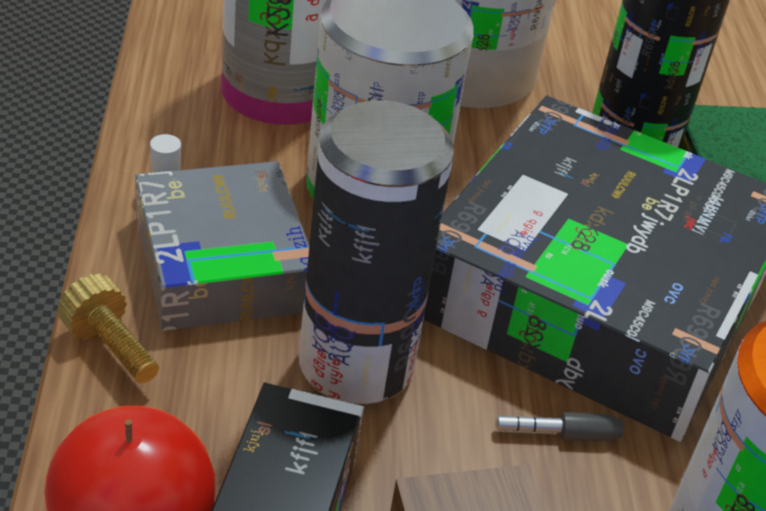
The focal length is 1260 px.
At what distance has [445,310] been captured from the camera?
1.961ft

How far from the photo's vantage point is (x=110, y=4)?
211.7cm

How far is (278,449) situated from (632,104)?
0.296m

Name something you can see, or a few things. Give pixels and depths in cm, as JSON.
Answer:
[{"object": "box", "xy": [222, 244], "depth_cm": 59.1}]

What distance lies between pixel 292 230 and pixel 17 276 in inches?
43.42

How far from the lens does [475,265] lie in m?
0.572

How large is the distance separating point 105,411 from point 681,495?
22.5 cm

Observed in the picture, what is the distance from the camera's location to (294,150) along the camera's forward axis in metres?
0.697

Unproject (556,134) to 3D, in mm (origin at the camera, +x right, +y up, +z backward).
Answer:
(90, 63, -654)

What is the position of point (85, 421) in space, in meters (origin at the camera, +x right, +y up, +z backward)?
(-0.113, -0.063, -0.479)

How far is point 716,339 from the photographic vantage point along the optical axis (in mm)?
553

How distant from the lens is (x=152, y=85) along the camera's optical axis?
0.728 m

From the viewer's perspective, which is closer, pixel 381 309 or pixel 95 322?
pixel 381 309

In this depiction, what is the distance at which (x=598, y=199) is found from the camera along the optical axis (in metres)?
0.617

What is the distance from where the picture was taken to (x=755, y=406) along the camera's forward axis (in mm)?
430

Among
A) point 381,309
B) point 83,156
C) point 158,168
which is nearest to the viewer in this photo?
point 381,309

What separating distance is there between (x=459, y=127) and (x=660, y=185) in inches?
5.60

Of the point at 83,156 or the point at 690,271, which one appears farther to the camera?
the point at 83,156
